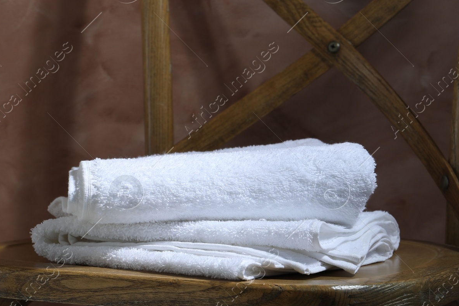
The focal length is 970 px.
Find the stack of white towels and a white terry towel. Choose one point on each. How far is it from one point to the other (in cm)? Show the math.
Stack of white towels: at (223, 213), depth ~ 81.6 cm
White terry towel: at (220, 244), depth ~ 80.3 cm
Gap in the image plane ~ 2.4 cm
Depth gap = 81.6 - 80.3 = 1.3 cm
Total distance = sqrt(gap in the image plane**2 + depth gap**2) = sqrt(2.4**2 + 1.3**2) = 2.7 cm
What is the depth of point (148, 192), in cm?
80.6
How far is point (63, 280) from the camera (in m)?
0.787
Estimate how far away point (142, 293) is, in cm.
77.3
